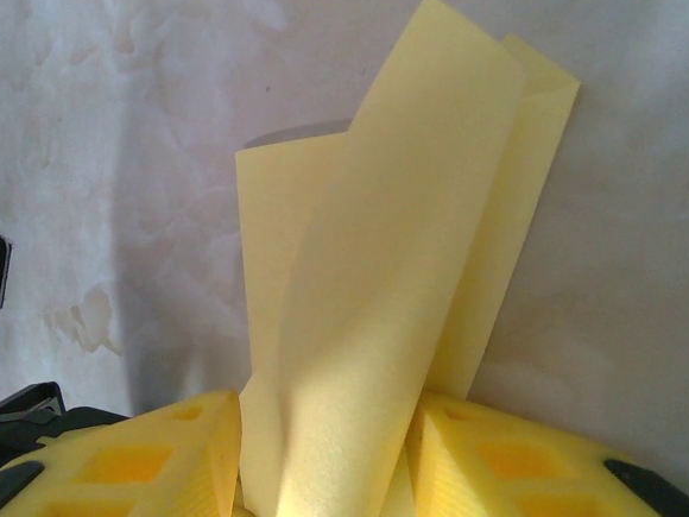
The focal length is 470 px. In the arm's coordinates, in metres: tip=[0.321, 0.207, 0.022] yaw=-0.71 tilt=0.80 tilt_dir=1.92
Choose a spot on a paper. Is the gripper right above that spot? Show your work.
Paper: at (329, 397)
Where the gripper would land: (326, 413)
Gap right in the picture: about 0.002 m
Gap up in the picture: about 0.004 m
Picture right, in the arm's axes = (cos(yaw), sin(yaw)) = (cos(-0.71), sin(-0.71)) = (0.758, -0.652)
Picture up, in the arm's axes = (-sin(yaw), cos(yaw)) = (0.652, 0.758)
Move = gap right * picture right + gap up * picture up = 0.002 * (0.758, -0.652) + 0.004 * (0.652, 0.758) = (0.004, 0.002) m
Target = tip + move = (0.321, 0.207) + (0.004, 0.002) = (0.325, 0.209) m
Distance to move = sqrt(0.004^2 + 0.002^2) = 0.004 m
Lined up (within 0.02 m)? 0.004 < 0.02, so yes
